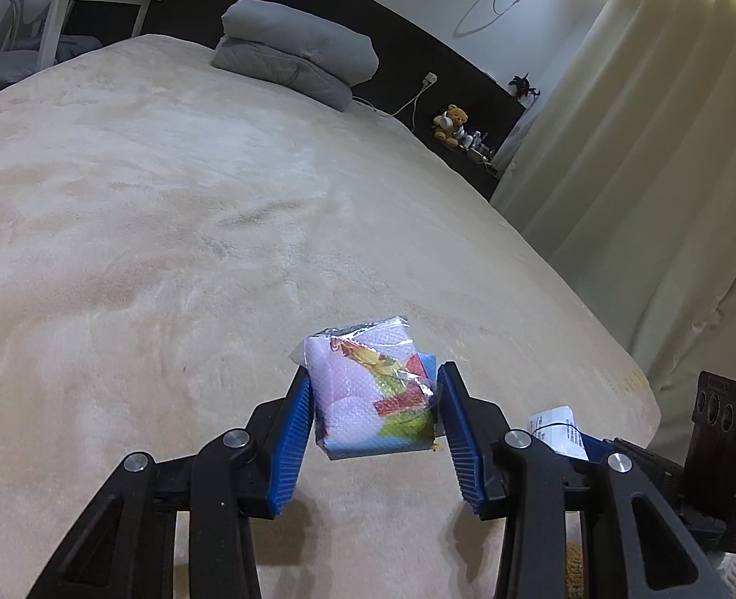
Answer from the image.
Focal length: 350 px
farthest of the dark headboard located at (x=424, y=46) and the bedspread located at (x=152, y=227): the dark headboard
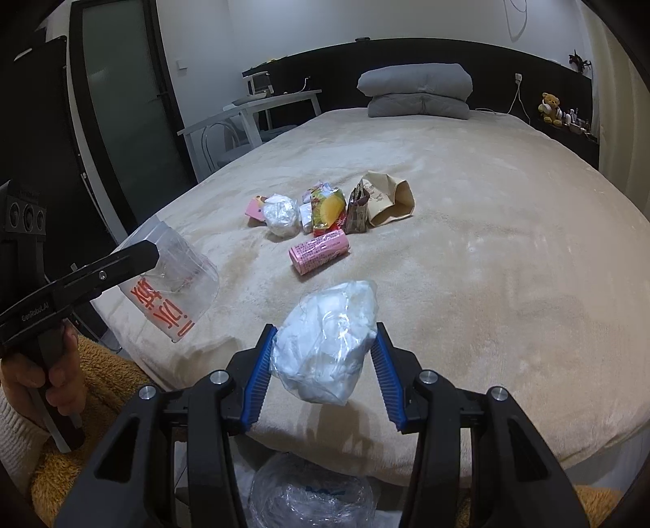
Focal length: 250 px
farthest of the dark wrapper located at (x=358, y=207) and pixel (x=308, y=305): the dark wrapper located at (x=358, y=207)
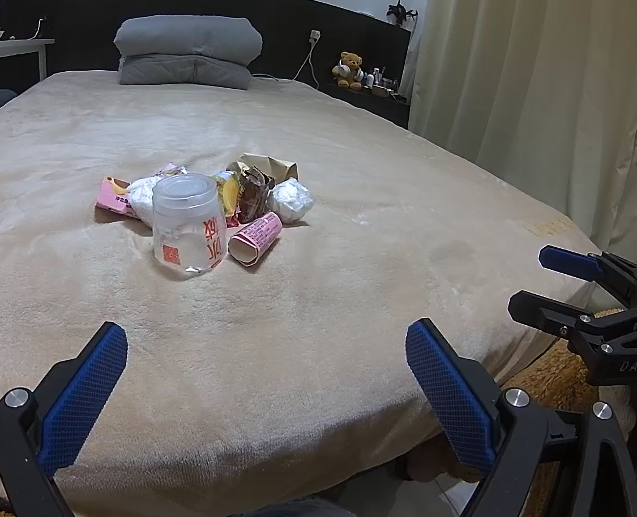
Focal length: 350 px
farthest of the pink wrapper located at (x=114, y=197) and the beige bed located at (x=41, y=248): the pink wrapper
